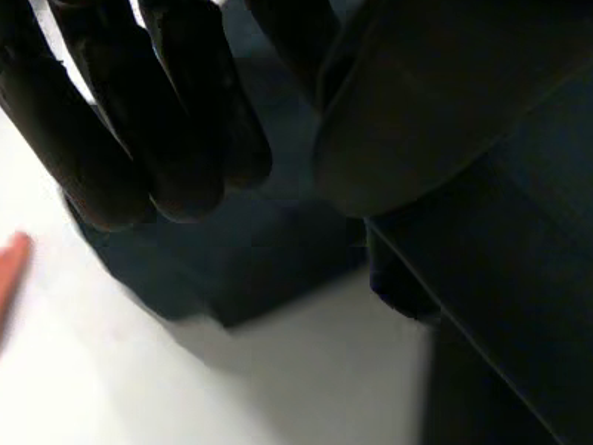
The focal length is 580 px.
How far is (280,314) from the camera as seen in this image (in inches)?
9.69

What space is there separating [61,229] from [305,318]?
0.200m

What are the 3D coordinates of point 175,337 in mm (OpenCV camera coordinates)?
(-56, 53, 265)

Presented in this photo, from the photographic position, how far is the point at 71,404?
26.9cm

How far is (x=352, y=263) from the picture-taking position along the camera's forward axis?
24.2 centimetres

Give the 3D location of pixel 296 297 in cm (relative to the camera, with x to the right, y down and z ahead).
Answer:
(0.0, 3.2, 24.5)

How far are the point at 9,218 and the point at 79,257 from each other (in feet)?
0.389

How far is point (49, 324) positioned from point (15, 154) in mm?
232

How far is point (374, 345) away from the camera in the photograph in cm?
22.1

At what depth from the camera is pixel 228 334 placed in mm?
252

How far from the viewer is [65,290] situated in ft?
1.054

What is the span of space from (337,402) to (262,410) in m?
0.031

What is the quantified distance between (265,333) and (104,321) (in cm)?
9.8

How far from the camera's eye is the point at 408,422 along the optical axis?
0.199 metres

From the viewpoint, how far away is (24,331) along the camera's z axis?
12.43 inches

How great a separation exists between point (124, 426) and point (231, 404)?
5.4 centimetres

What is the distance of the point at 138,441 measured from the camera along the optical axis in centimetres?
24.0

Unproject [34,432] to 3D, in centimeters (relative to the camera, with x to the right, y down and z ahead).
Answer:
(-12.6, 10.2, 26.9)
